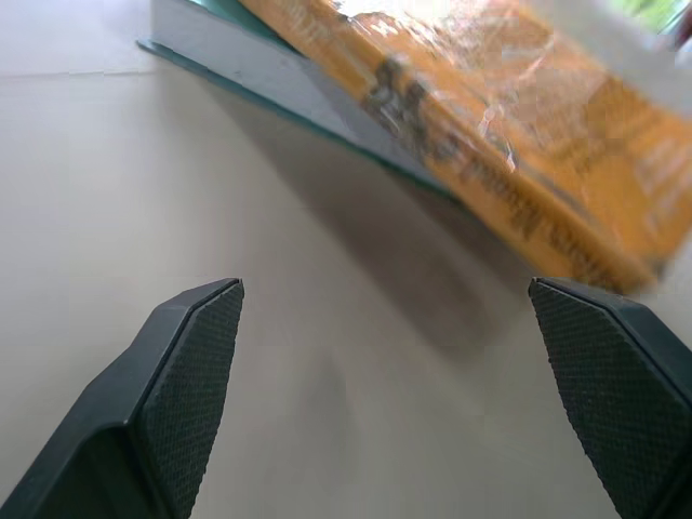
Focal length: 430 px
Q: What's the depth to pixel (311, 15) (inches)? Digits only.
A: 6.9
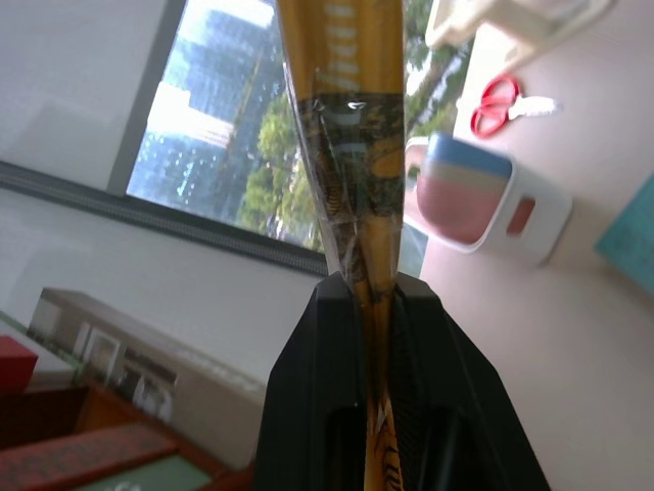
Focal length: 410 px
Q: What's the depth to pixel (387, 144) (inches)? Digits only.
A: 2.8
